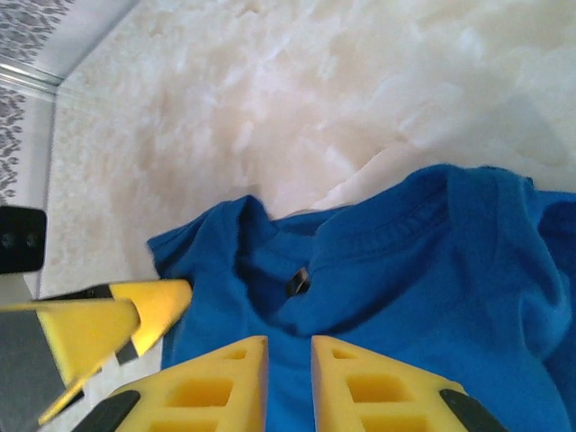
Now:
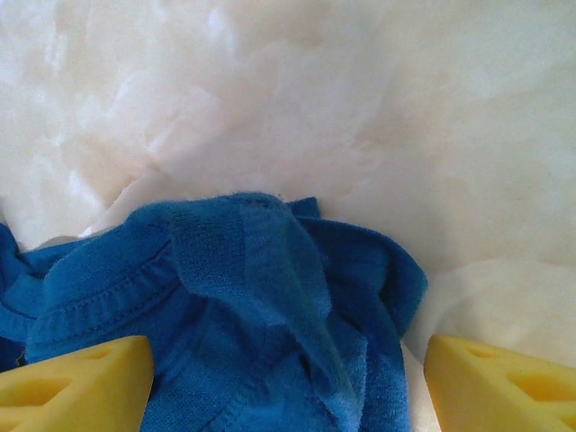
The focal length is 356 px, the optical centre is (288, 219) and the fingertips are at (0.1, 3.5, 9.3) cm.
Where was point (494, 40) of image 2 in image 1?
out of view
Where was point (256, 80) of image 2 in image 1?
[498, 75]
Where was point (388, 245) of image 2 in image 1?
out of view
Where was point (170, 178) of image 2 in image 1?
[416, 147]
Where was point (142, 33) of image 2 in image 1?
[401, 50]
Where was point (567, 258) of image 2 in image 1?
out of view
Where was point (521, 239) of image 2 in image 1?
out of view
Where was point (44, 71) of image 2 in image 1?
[316, 81]
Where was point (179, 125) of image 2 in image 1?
[427, 109]
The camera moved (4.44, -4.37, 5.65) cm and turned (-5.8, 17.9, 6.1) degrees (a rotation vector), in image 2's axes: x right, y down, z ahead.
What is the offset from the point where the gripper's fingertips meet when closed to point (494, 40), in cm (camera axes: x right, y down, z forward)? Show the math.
In image 1: out of view, so can't triangulate
Estimated depth ≈ 8.5 cm
Right of the camera = (x − centre x) × depth ÷ focal length = (494 − 288) × 8.5 ÷ 356 = 4.9 cm
Down from the camera = (y − centre y) × depth ÷ focal length = (40 − 219) × 8.5 ÷ 356 = -4.3 cm
Offset = (right, down, depth) − fingertips = (4.9, -4.3, 8.5) − (0.1, 3.5, 9.3) = (4.8, -7.8, -0.8) cm
Would closing now pinch that exact spot? no
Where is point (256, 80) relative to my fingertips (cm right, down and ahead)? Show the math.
In image 1: (498, 75)
Lens distortion: small
Without the rotation = (498, 75) rotated by (5.8, -17.9, -6.1) degrees = (358, 36)
Shift in x = 358 − 256 = 102 px
Pixels from centre = 358 − 288 = 70 px
Depth = (focal length × move right − pixels from centre × move ahead) ÷ shift = (356 × 4.44 − 70 × 5.65) ÷ 102 = (1580.64 − 395.5) ÷ 102 = 1185.14 ÷ 102 = 11.6 cm
Right of the camera = (x − centre x) × depth ÷ focal length = (256 − 288) × 11.6 ÷ 356 = -1.0 cm
Down from the camera = (y − centre y) × depth ÷ focal length = (80 − 219) × 11.6 ÷ 356 = -4.5 cm
Offset = (right, down, depth) − fingertips = (-1.0, -4.5, 11.6) − (0.1, 3.5, 9.3) = (-1.1, -8.0, 2.3) cm
Would closing now pinch that exact spot? no
